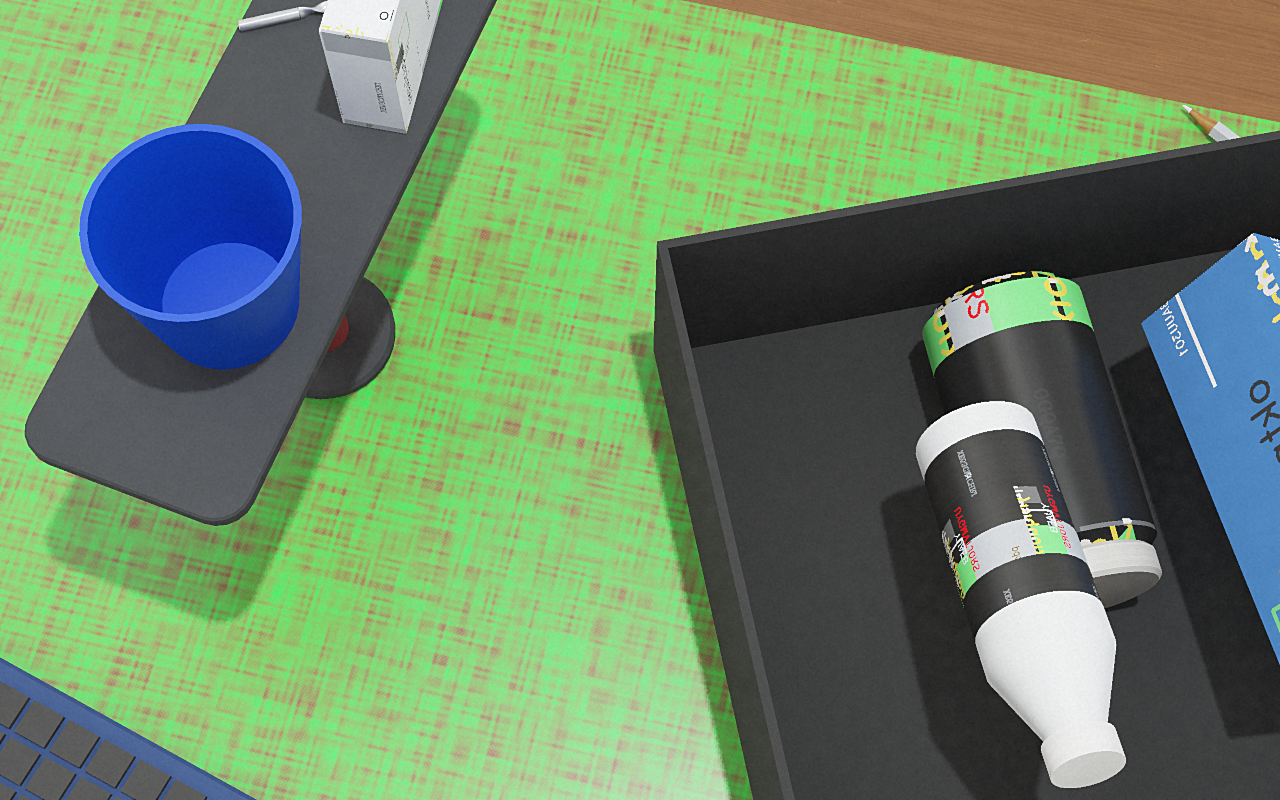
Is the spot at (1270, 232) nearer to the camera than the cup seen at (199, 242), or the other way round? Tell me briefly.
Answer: The cup seen at (199, 242) is the nearer one.
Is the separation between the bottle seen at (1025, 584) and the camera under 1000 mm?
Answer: Yes
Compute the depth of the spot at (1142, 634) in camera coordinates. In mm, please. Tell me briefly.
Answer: Approximately 914 mm.
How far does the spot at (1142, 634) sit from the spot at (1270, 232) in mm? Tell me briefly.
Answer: roughly 219 mm
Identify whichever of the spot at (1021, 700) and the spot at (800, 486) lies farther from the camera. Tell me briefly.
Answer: It would be the spot at (800, 486).
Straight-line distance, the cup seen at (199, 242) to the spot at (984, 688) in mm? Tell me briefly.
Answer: Just about 406 mm.
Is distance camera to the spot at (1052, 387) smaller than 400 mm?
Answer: No
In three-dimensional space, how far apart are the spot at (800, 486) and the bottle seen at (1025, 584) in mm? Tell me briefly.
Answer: Straight line: 180 mm.
